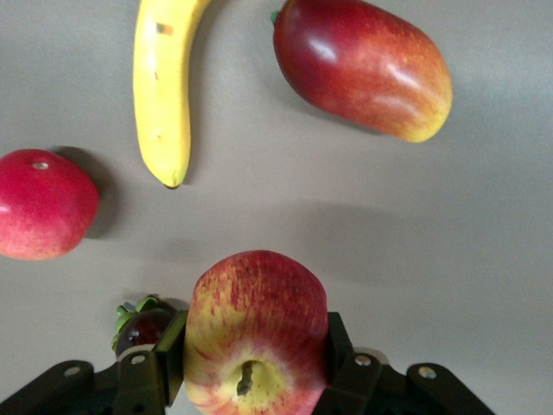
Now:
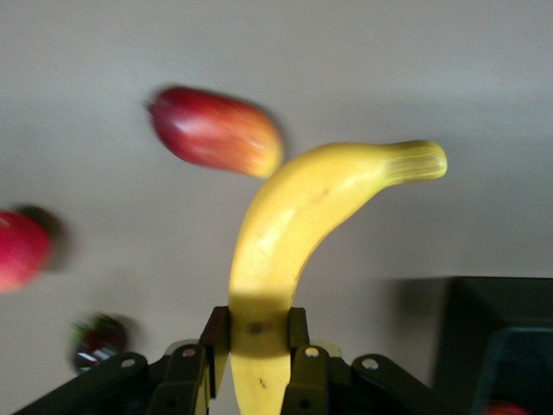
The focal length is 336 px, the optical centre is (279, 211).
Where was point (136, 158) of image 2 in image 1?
[228, 96]
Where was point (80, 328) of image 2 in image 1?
[124, 310]
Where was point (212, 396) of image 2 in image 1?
on the gripper
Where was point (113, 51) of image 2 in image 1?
out of view
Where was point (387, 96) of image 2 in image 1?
out of view
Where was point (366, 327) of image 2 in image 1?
[477, 338]
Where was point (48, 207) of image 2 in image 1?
[98, 153]
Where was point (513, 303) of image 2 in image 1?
out of view
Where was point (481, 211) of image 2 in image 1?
out of view
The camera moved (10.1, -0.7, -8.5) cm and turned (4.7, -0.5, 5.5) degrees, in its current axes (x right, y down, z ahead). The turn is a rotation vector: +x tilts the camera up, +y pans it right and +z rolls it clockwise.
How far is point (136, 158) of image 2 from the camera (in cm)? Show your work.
Same point in image 1: (228, 96)
Lens distortion: small
Corrected for the turn = (228, 96) rotated by (-4.7, 0.5, -5.5) degrees = (223, 131)
Disparity in x = 223 − 136 = 87 px
Pixels from centre = 223 − 279 = -56 px
Depth = (focal length × move right − pixels from centre × move ahead) / disparity = (336 × 10.1 − (-56) × (-8.5)) / 87 = (3393.6 − 476) / 87 = 2917.6 / 87 = 33.5 cm
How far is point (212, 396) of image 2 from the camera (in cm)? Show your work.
Same point in image 1: it moves with the camera, so can't triangulate
Depth ≈ 12.8 cm
